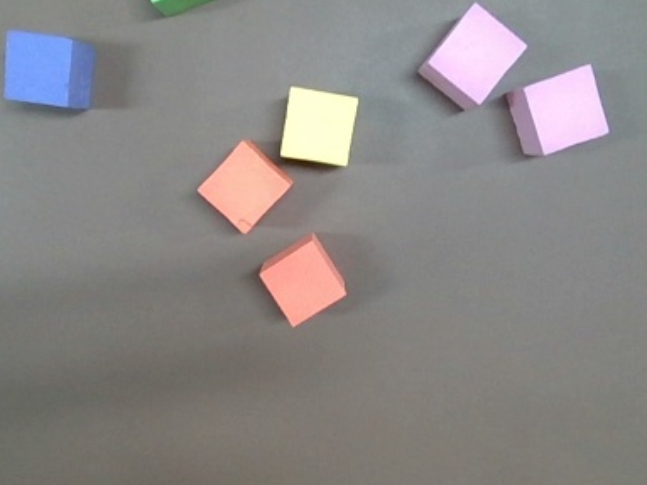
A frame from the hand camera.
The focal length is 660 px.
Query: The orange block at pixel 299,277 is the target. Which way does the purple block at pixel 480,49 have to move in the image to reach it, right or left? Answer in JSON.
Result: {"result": "left"}
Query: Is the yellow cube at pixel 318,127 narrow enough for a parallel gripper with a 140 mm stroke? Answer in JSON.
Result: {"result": true}
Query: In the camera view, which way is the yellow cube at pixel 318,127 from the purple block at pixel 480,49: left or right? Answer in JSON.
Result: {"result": "left"}
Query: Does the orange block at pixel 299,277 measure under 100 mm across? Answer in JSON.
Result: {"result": true}
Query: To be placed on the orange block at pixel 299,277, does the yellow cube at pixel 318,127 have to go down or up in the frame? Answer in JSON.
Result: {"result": "down"}
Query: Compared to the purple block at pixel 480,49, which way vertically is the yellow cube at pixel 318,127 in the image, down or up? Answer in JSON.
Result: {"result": "down"}
